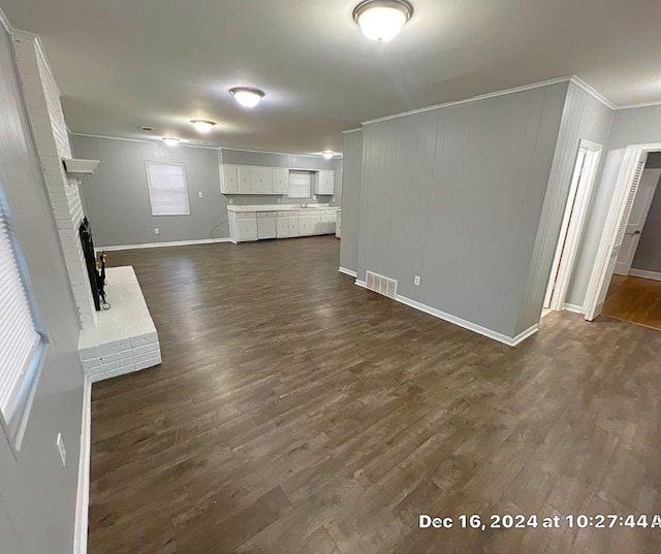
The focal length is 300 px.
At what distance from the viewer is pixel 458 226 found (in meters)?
3.43

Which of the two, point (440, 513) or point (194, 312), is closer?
point (440, 513)

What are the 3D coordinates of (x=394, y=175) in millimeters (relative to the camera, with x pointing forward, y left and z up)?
(4070, -858, 1367)

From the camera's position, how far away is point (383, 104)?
3.42m

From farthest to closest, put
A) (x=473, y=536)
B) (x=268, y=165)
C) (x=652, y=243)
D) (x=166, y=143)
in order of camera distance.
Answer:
(x=268, y=165), (x=166, y=143), (x=652, y=243), (x=473, y=536)

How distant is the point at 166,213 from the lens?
7406 millimetres

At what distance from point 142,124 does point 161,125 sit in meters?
0.30

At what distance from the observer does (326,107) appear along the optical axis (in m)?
3.62

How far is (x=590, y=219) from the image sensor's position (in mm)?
3662

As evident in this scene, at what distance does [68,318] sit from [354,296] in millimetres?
3215

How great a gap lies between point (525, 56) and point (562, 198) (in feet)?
4.76

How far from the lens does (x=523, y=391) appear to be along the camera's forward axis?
243cm

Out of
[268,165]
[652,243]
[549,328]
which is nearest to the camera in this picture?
[549,328]

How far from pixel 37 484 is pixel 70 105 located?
184 inches

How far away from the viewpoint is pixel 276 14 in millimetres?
1720

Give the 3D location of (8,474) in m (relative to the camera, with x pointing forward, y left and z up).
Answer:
(0.82, 0.87, -0.53)

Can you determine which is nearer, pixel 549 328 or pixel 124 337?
pixel 124 337

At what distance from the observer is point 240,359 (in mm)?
2789

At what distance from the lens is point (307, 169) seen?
9375 mm

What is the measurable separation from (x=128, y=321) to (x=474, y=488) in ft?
9.66

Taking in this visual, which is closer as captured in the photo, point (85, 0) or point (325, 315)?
point (85, 0)

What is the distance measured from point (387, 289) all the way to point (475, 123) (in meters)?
2.31

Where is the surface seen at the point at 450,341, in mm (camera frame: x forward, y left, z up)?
(3182, -1270, -687)
